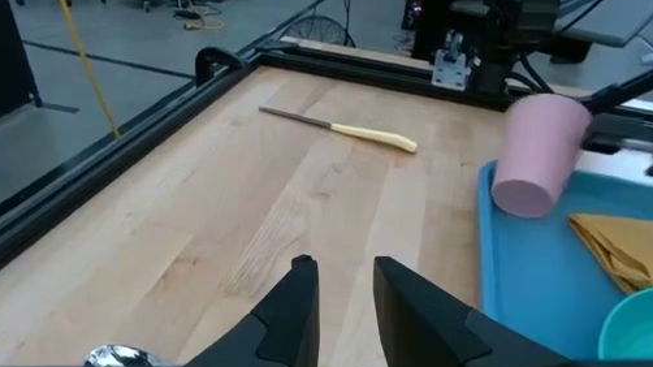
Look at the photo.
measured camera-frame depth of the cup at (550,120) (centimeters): 38.3
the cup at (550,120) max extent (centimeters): 11.6
